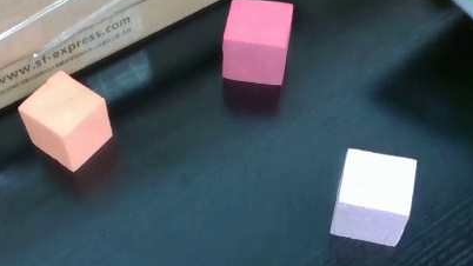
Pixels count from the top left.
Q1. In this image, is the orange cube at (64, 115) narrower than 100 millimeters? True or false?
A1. true

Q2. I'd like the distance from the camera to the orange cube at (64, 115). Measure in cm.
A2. 41.1

